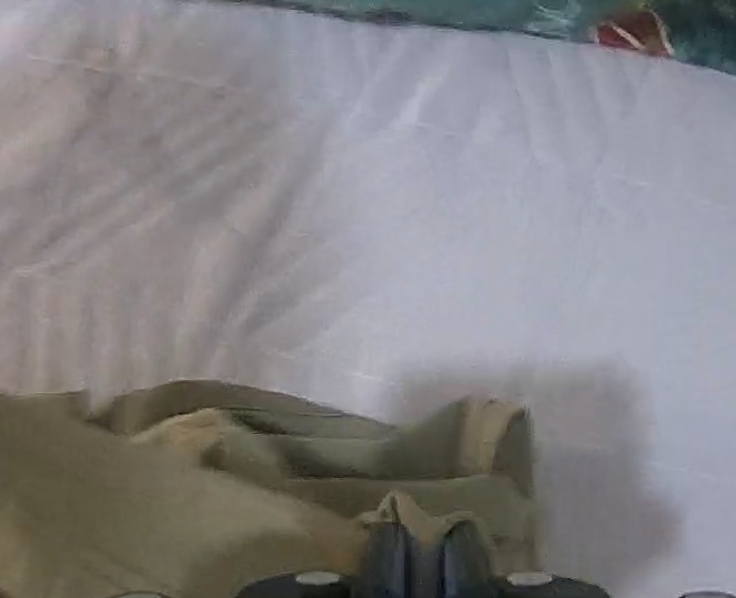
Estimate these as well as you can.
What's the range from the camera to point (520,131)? 39.8 cm
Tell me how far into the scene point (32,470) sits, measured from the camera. 18.4 cm
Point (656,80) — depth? 40.3 cm
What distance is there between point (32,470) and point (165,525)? 3.9 cm
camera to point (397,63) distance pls 42.7 cm
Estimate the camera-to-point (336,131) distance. 41.2 cm
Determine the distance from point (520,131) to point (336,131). 9.2 cm
